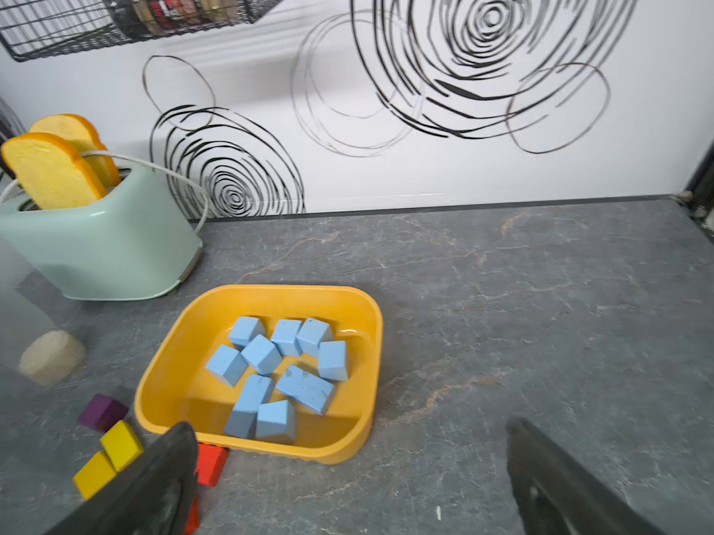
* **the yellow bin seen at (178, 394) from gripper fingertips:** 352 mm
* **claw tip to the red block seen at (213, 455) distance:** 289 mm
